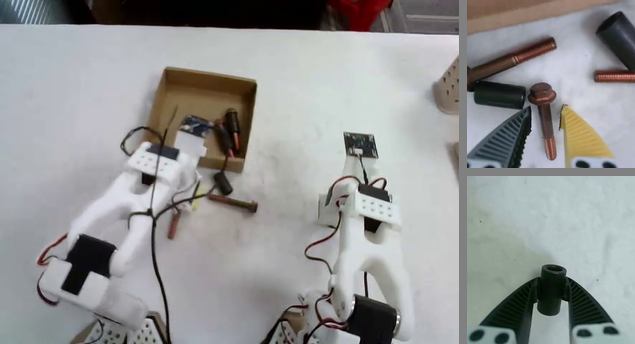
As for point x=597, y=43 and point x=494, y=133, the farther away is point x=597, y=43.
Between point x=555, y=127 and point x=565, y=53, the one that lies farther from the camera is point x=555, y=127.
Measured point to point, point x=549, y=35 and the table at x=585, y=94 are 2.2 inches apart.
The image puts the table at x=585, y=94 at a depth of 5.2 inches.
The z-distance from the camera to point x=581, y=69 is 4.9 inches.
